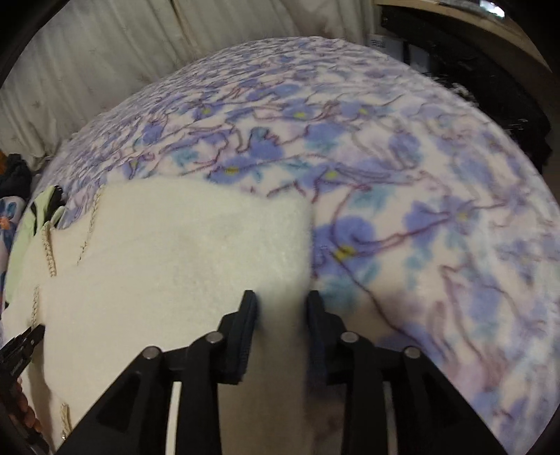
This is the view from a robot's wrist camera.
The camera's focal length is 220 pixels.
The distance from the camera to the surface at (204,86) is 35.3 centimetres.
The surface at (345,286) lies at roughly 13.0 centimetres from the camera.
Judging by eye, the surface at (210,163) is 20.9 centimetres from the camera.
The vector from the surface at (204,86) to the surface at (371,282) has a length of 47.7 centimetres.
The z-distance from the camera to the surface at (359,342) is 7.3 centimetres.
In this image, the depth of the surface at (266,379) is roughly 10.0 centimetres.
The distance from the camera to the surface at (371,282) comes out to 12.6 centimetres.
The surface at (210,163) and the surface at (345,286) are 17.8 centimetres apart.
